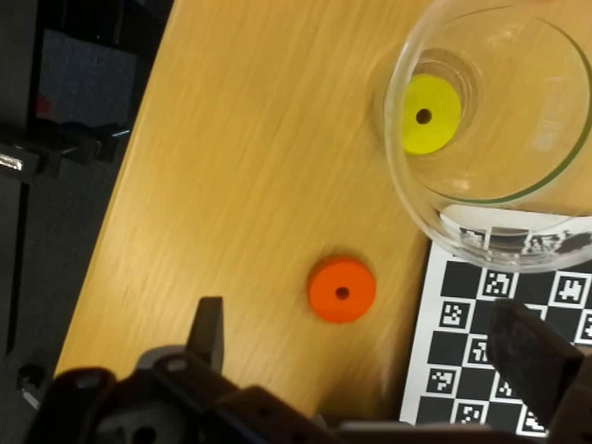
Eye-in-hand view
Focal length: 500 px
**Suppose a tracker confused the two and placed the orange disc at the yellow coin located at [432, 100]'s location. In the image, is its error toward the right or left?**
right

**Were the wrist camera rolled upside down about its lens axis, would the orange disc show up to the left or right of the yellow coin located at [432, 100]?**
right

